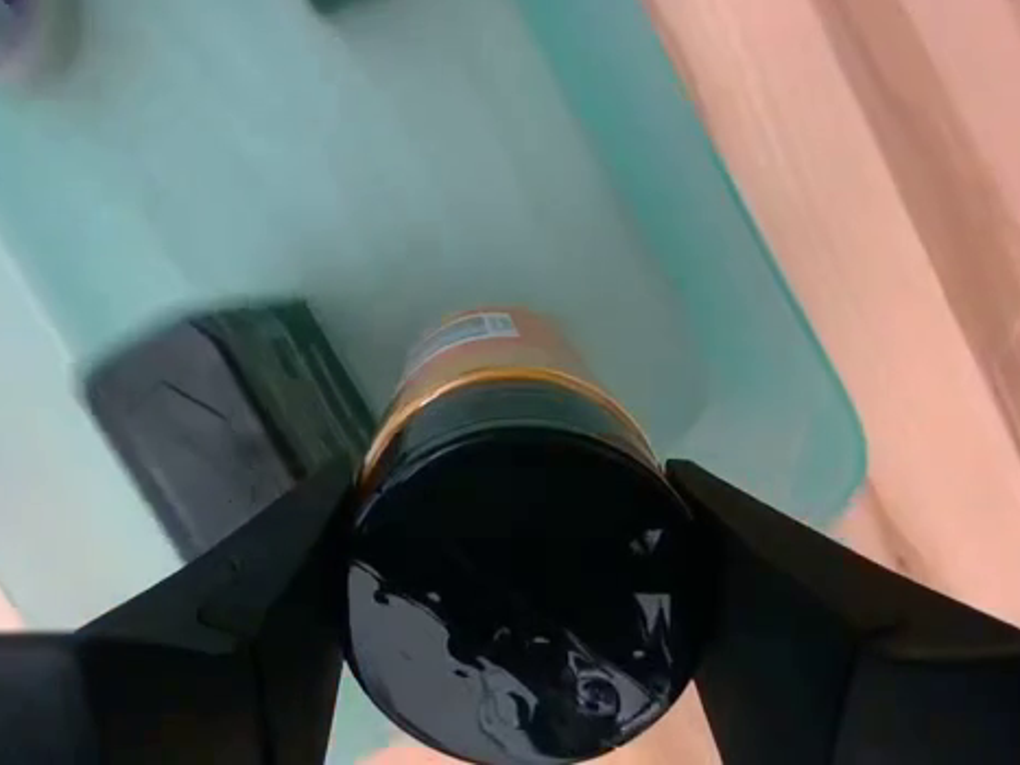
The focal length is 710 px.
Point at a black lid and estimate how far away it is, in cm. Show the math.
Pixel: (525, 591)
Opposite edges: (348, 594), (702, 594)
Size in pixels = 702 - 348 = 354 px
Physical size: about 4.0 cm
Distance from the camera = focal length * physical size / size in pixels = 710 * 4.0 / 354 = 8.0 cm
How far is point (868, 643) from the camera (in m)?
0.057
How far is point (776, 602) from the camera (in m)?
0.070
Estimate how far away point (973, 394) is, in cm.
20.9
